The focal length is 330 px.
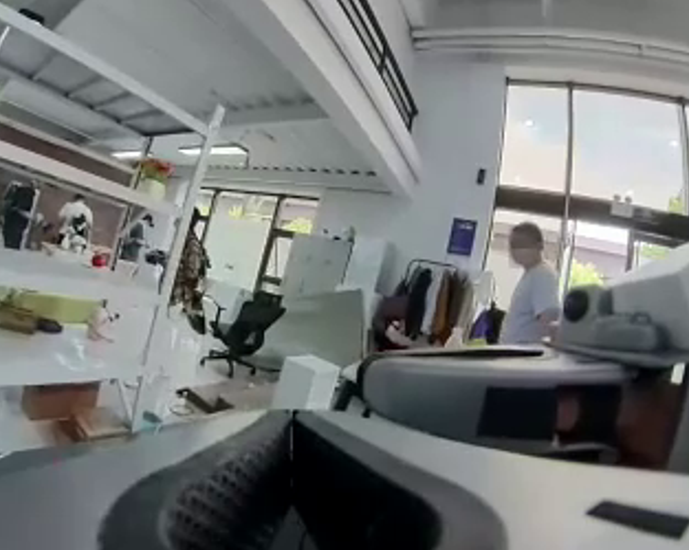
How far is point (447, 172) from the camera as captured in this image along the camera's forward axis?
4350 millimetres

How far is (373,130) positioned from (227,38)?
5.045ft

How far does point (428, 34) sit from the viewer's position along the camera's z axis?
162.49 inches

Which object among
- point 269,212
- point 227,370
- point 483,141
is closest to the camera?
point 227,370

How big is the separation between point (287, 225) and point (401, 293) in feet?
7.899

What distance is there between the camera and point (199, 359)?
3.536m

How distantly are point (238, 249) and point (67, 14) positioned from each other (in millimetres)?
4473

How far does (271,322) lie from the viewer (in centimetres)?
361.9

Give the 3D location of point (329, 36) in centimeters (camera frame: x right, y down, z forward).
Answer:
(-5.8, -167.5, 199.7)

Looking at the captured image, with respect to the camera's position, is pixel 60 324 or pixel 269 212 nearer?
pixel 60 324

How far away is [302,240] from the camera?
4.607 m

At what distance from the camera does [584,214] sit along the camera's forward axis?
384.0cm

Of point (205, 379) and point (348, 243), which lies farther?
point (348, 243)

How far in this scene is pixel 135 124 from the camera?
1893 millimetres

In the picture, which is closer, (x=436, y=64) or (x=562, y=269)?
(x=562, y=269)

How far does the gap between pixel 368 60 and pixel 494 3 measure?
11.986 feet

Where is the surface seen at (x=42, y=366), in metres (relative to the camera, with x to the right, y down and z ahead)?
(-1.223, 0.417, 1.024)

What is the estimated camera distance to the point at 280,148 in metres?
4.407

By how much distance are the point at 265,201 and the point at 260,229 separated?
537mm

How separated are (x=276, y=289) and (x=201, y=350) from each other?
6.067 feet

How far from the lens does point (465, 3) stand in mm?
4230

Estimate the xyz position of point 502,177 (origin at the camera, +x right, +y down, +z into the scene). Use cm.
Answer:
(219.5, -129.4, 431.1)

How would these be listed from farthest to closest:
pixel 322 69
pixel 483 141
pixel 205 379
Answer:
pixel 483 141, pixel 205 379, pixel 322 69
